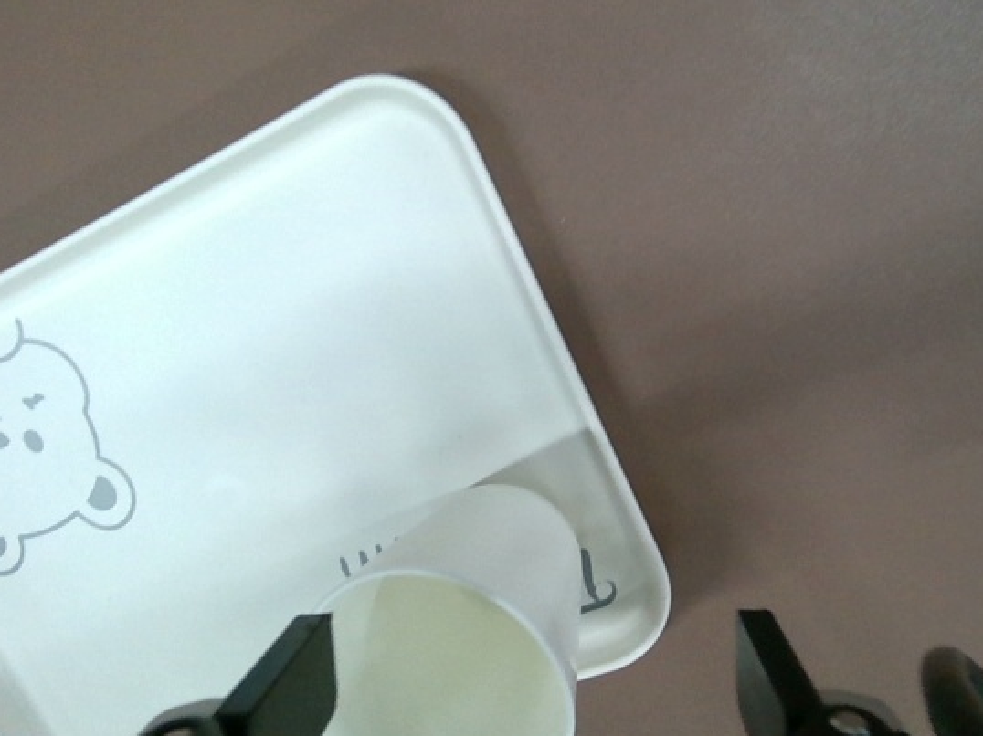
If the robot picked up the cup at pixel (477, 689), would it need to carry it left or right to reach the tray at pixel (298, 346)? Answer in JSON. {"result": "left"}
Vertically in the frame, which direction is the cup at pixel (477, 689) from the tray at pixel (298, 346): down or up? Answer in JSON. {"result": "down"}
Is 5 cm forward too far, in the sense that the gripper's fingertips would go past the cup at pixel (477, 689)? Answer in JSON. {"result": true}
